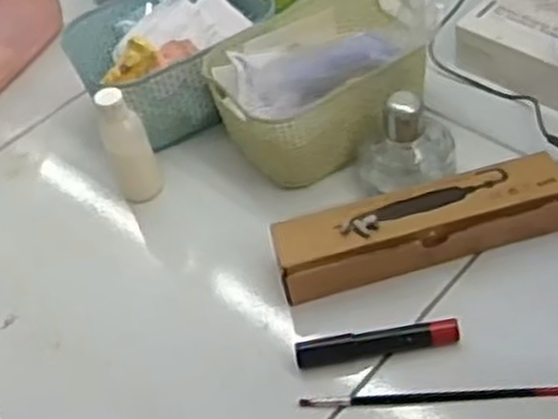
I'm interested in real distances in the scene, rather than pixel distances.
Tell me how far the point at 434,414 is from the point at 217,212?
24.2cm

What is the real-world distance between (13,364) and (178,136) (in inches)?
8.59

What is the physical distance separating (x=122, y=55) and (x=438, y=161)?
283 millimetres

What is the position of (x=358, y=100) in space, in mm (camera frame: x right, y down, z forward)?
(59, -81, 631)

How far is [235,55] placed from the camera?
665 mm

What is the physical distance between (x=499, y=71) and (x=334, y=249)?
0.241m

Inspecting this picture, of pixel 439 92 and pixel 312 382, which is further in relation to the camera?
pixel 439 92

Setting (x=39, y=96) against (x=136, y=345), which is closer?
(x=136, y=345)

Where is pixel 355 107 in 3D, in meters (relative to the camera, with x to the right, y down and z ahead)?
(0.057, -0.076, 0.633)

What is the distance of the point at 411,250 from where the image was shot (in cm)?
58.2

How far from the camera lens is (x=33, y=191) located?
0.717 metres

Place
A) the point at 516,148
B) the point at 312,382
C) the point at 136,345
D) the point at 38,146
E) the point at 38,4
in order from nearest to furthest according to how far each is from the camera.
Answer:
the point at 312,382 < the point at 136,345 < the point at 516,148 < the point at 38,146 < the point at 38,4

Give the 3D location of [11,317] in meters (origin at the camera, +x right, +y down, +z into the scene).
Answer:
(-0.192, 0.078, 0.642)

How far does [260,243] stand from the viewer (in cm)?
64.5

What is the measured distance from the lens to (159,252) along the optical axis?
2.174ft

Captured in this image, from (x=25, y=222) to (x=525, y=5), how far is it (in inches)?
17.92

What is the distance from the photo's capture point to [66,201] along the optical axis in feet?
2.309

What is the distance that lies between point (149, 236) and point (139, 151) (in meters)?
0.066

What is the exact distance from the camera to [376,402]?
0.536m

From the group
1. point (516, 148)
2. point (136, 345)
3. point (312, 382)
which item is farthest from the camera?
point (516, 148)

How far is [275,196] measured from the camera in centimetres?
67.4

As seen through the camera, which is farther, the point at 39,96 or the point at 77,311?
the point at 39,96

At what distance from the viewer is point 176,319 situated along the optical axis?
0.624m
